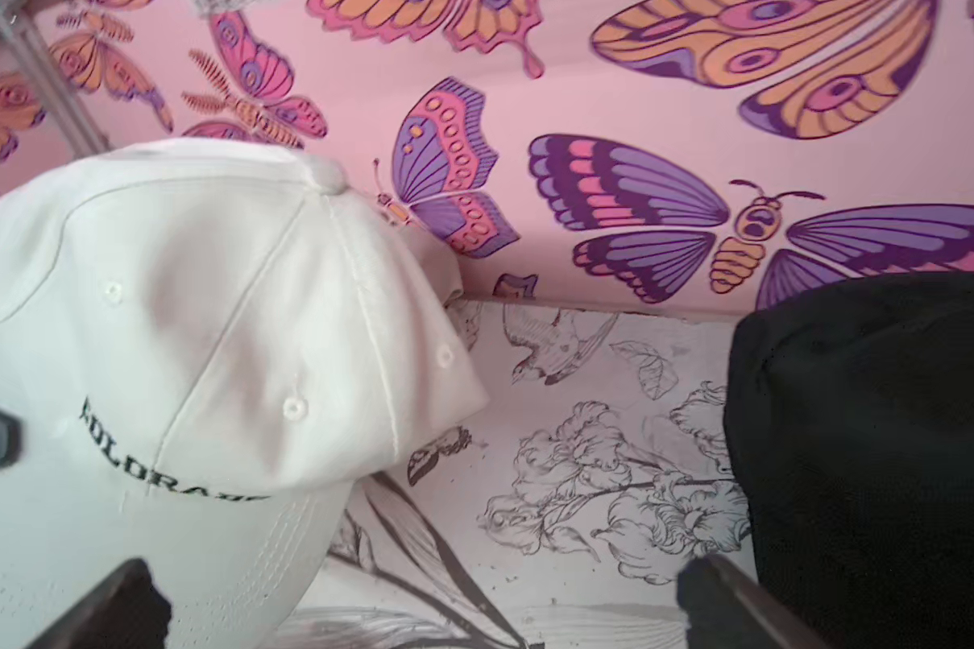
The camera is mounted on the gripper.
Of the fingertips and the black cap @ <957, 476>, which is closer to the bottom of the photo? The fingertips
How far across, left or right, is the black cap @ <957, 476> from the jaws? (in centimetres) Right 21.1 cm
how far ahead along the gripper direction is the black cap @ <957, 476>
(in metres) 0.099 m
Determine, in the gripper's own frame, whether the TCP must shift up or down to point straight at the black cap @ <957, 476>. Down
